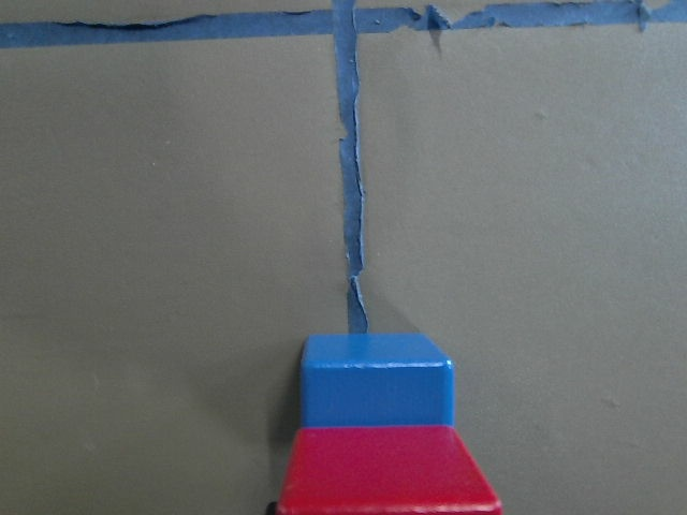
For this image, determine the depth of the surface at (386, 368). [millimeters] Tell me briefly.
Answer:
About 164 millimetres.
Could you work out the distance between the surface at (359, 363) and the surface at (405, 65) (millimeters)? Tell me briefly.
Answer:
About 125 millimetres, straight-line.
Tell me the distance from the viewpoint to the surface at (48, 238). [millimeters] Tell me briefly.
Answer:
The camera is 205 millimetres from the surface at (48, 238).
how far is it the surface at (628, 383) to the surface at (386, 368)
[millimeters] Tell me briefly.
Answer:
124 millimetres or so.
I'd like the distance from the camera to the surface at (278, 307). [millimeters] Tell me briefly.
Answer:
Roughly 210 millimetres.
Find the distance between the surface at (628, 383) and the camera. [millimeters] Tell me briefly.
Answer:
It's 217 millimetres away.
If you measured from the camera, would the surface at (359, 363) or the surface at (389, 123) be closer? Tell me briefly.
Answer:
the surface at (359, 363)
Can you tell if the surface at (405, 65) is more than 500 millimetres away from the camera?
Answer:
no
